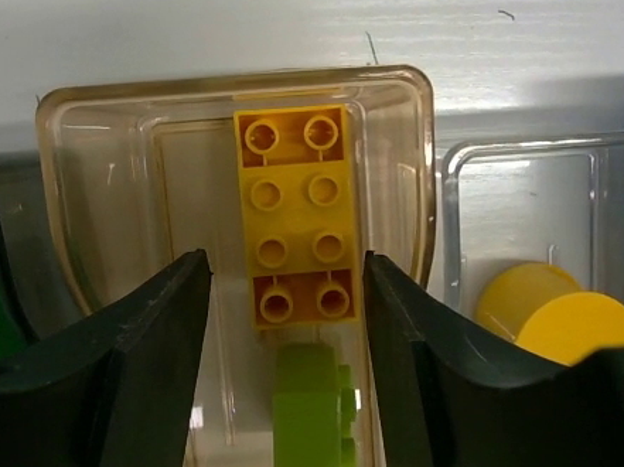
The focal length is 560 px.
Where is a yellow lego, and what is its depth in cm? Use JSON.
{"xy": [296, 186], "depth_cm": 15.3}
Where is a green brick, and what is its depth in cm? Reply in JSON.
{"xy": [314, 412], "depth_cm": 15.4}
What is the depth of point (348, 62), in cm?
17.5
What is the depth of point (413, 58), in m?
0.18
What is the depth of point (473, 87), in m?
0.18
